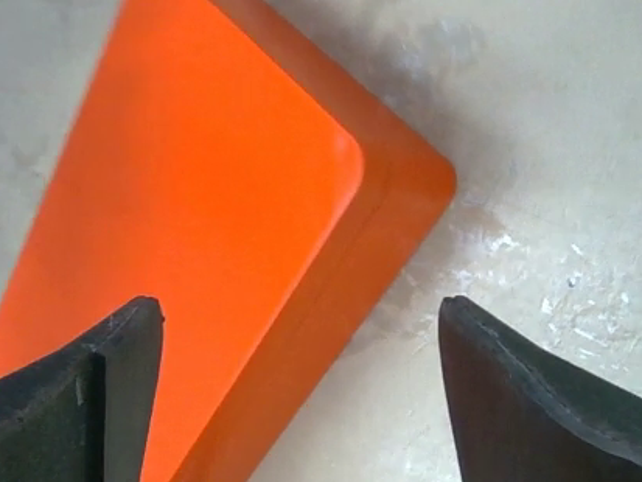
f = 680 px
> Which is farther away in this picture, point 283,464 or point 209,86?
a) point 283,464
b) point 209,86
a)
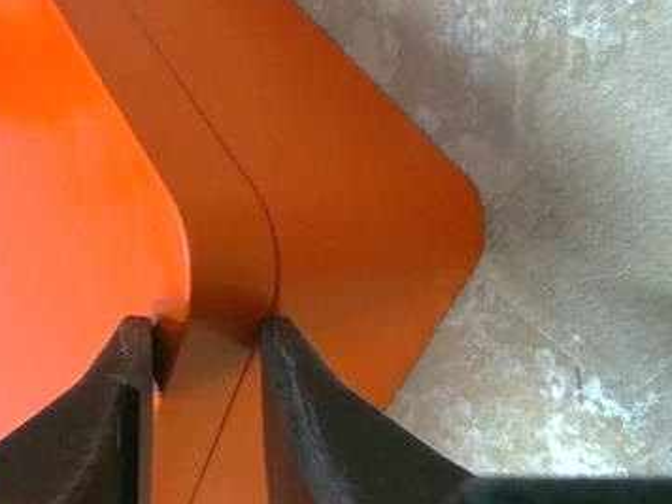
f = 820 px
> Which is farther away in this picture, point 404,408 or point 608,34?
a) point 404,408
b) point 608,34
a)
